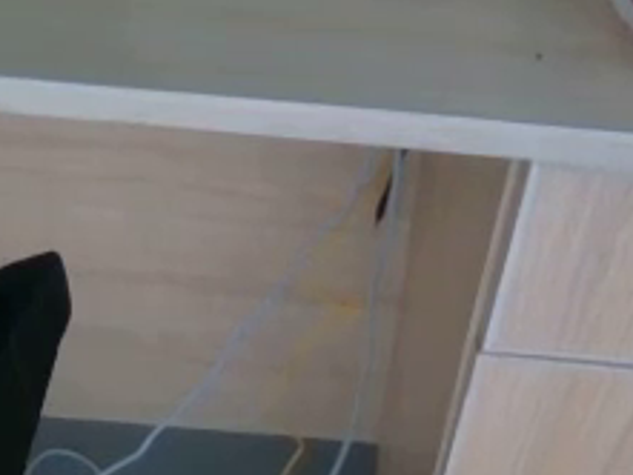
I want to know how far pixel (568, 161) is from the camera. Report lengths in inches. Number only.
15.9

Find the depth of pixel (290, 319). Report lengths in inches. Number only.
46.0

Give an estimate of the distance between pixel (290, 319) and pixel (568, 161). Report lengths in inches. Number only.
31.0

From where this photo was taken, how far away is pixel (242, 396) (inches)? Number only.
50.6

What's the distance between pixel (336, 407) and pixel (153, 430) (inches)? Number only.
10.8

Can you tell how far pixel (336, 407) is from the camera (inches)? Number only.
50.4

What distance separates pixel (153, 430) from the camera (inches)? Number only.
53.2

